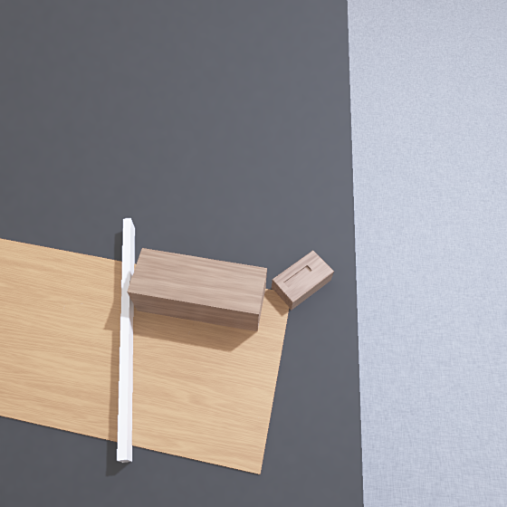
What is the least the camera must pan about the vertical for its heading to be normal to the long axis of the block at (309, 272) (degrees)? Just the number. 38
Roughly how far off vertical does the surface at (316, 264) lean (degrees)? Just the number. 89
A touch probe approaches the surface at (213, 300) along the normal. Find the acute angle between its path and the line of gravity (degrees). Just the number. 0
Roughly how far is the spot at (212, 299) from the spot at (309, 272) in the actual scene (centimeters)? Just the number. 13
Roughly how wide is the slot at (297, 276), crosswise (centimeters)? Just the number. 1
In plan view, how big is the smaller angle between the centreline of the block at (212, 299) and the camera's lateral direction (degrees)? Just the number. 10
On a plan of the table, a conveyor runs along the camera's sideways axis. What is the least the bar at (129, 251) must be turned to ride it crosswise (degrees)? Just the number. 8
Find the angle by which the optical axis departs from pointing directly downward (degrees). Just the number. 30
